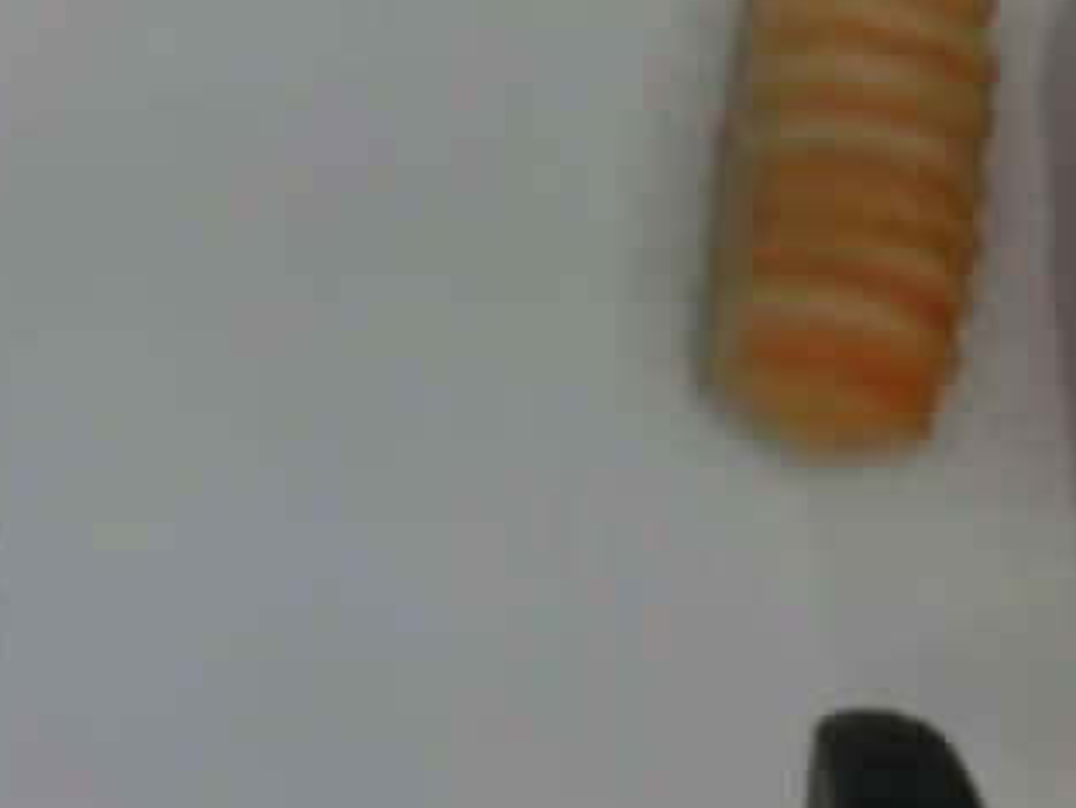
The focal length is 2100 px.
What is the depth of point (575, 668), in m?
0.487
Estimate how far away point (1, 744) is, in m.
0.476
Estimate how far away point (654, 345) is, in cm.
51.7
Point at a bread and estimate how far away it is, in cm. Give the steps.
Position in the image: (850, 159)
Opposite edges: (722, 165), (983, 187)
Apparent size = sqrt((983 - 722)**2 + (187 - 165)**2) = 262 px
Physical size ~ 6.2 cm
Distance = focal length * physical size / apparent size = 2100 * 6.2 / 262 = 49.7 cm
